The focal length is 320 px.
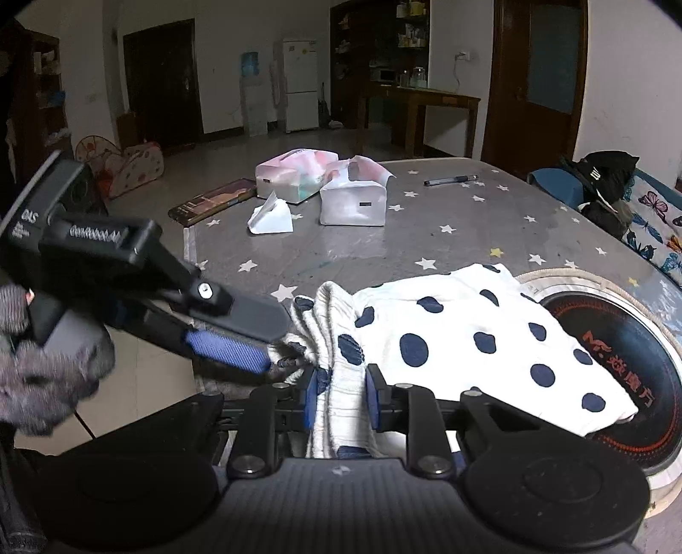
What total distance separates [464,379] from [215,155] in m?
4.161

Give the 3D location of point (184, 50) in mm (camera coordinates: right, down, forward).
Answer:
(-2381, -3683, 3280)

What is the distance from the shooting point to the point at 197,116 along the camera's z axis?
13.147ft

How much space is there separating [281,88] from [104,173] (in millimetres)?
2836

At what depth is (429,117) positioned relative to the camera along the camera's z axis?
2.951 metres

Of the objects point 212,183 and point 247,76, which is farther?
point 247,76

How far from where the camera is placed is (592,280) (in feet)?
1.120

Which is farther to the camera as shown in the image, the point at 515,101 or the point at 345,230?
the point at 515,101

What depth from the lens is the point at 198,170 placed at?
10.078ft

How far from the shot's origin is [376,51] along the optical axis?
3.362m

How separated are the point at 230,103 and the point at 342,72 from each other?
1.836 metres

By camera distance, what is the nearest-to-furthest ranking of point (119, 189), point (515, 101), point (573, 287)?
point (573, 287)
point (515, 101)
point (119, 189)

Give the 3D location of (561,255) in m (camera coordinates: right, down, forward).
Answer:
(0.322, -0.056, 0.384)

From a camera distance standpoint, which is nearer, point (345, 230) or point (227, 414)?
point (227, 414)

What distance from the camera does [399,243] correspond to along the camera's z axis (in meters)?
0.394

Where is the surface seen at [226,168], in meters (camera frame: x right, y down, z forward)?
(-1.220, -1.324, 3.001)

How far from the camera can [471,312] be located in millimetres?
218

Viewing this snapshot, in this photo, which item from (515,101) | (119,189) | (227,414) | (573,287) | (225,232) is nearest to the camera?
(227,414)

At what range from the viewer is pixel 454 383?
0.153m

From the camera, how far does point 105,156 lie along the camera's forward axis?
103.79 inches

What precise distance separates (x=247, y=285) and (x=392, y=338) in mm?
207

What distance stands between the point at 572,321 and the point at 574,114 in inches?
90.03

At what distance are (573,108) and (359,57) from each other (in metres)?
3.396
